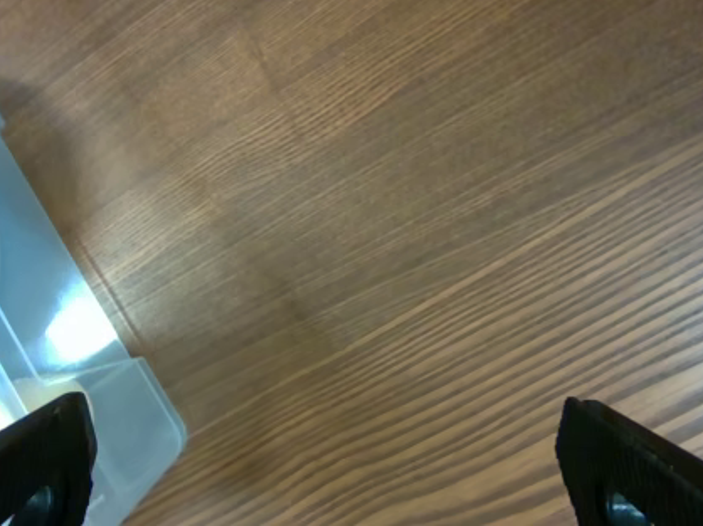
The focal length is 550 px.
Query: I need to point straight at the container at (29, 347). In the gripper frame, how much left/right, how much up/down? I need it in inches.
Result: Left by 6.6 inches and down by 4.3 inches
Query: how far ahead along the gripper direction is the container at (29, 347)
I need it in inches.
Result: ~6.4 inches
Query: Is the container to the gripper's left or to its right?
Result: Left
